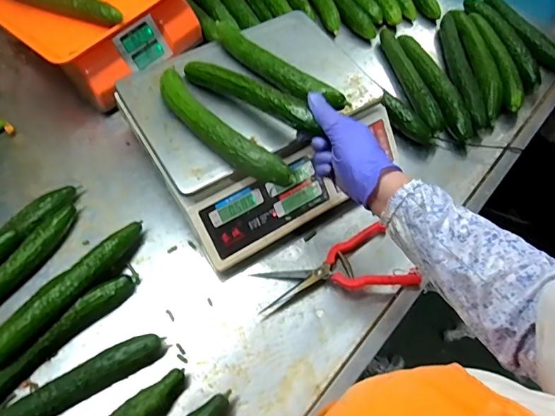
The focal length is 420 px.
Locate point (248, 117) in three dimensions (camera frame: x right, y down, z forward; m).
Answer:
(-0.040, -0.127, 0.585)

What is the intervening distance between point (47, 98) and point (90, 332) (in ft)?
1.372

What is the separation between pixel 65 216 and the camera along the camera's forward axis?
1.948 ft

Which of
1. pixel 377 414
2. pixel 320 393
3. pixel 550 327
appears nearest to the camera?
pixel 377 414

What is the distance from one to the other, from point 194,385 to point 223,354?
0.052 metres

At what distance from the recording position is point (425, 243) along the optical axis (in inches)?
16.87

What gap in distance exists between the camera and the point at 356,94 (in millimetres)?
602

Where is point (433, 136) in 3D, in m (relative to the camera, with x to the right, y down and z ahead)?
(0.257, -0.118, 0.688)

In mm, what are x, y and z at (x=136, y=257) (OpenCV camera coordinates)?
(-201, 71, 594)

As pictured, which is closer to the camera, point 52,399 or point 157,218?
point 52,399

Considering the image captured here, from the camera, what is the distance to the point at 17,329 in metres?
0.487

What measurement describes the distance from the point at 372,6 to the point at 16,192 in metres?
0.720

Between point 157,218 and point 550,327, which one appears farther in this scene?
point 157,218

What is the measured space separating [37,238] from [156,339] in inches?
8.68

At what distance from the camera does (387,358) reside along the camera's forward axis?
133.3cm

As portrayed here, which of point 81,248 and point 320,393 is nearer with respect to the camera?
point 320,393

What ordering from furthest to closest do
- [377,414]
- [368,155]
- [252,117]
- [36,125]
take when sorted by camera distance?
[36,125] → [252,117] → [368,155] → [377,414]

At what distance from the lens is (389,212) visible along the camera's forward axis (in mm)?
448

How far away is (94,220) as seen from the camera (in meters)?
0.625

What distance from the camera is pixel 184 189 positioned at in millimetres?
520

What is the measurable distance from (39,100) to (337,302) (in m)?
0.601

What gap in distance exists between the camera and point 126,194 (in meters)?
0.652

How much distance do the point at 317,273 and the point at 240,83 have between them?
0.906 ft
